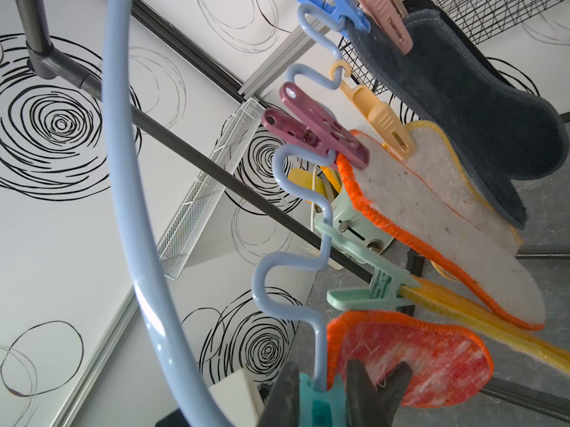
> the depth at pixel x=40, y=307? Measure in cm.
Looks like 64.1cm.
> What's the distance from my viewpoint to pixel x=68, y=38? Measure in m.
It's roughly 0.692m from the lens.
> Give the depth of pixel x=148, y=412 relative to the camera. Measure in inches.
It's roughly 28.0in from the lens.
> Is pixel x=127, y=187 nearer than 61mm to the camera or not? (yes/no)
No.
